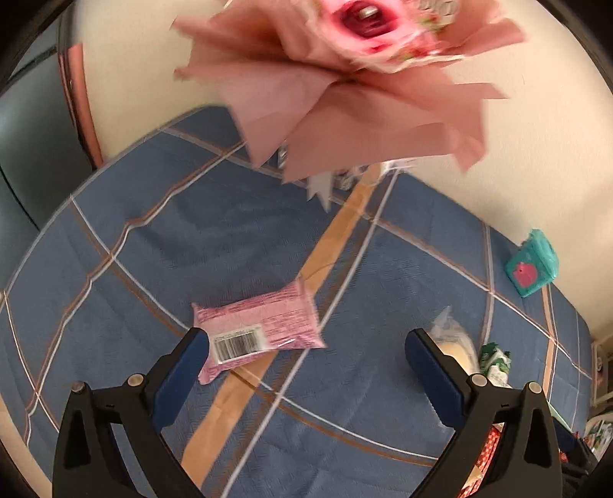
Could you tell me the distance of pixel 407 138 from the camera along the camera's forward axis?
0.140 m

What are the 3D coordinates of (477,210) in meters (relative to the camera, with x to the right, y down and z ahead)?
(0.310, -0.094, 0.332)

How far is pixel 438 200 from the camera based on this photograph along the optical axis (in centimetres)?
33.4

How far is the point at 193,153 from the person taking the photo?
30.5 cm

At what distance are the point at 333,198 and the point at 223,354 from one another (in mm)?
221

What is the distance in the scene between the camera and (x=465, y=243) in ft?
0.954

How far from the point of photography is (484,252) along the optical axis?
290 mm

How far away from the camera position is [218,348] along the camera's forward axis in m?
0.150

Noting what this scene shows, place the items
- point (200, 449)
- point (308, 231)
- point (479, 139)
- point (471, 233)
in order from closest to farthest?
point (479, 139) < point (200, 449) < point (308, 231) < point (471, 233)

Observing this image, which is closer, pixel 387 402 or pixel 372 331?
pixel 387 402

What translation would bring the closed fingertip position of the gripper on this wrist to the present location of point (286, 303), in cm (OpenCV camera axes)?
(-1.4, -0.4, 4.3)

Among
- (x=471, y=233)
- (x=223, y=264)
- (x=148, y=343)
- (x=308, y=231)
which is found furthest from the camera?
(x=471, y=233)

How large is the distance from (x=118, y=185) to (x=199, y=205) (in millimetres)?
158

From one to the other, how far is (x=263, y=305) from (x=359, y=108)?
16.8 cm

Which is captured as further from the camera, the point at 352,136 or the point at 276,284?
the point at 276,284

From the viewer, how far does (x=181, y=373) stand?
7.3cm

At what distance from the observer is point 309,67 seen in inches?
5.35

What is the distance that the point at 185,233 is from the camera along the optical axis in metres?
0.228

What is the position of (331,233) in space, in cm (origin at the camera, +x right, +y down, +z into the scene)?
(2.9, -3.2, 25.7)

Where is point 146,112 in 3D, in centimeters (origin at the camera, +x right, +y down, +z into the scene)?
(-43.6, -41.2, 43.9)

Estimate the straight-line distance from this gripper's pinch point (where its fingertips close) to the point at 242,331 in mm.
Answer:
53

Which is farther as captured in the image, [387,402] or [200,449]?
[387,402]

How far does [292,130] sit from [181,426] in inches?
10.51

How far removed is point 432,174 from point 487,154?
0.109 meters

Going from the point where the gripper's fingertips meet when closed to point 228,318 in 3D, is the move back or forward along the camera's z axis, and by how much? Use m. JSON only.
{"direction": "forward", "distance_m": 0.029}

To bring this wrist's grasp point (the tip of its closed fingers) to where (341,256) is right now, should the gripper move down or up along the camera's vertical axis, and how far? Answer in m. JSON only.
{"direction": "up", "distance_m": 0.041}

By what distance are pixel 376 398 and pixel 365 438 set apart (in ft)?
0.124
